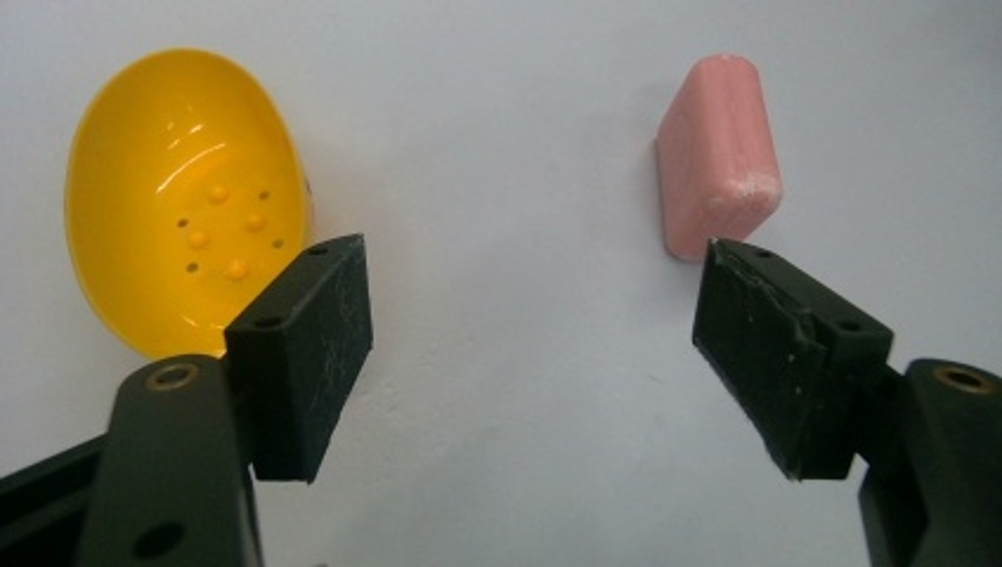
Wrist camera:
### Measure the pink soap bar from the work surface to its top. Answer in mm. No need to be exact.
54 millimetres

